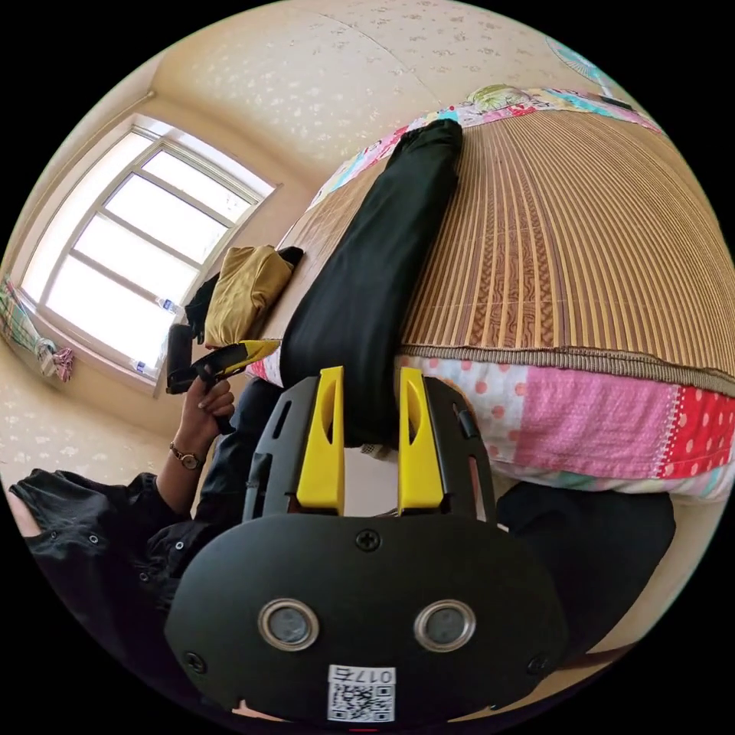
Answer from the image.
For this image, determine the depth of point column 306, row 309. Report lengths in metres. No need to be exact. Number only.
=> 0.33
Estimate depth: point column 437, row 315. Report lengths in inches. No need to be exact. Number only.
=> 7
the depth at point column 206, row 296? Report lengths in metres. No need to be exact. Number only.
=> 0.59
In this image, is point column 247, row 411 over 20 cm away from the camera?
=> Yep
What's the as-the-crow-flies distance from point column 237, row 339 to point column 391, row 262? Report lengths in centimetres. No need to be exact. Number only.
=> 42
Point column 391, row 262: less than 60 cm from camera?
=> Yep
